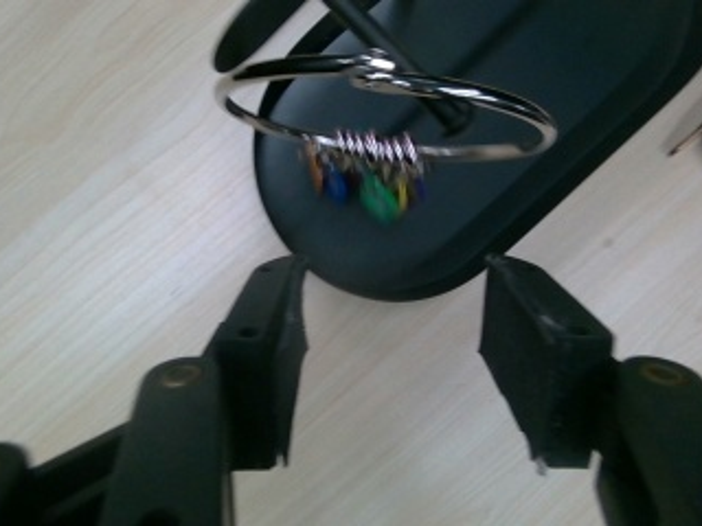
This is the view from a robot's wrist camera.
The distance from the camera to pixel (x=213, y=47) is 25.6 cm.
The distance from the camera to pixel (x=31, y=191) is 25.4 cm.
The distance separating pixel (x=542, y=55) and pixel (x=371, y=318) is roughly 18.2 cm.
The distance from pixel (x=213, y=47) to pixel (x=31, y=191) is 12.5 cm.
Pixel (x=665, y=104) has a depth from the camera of 27.9 cm.
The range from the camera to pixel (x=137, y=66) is 25.3 cm.
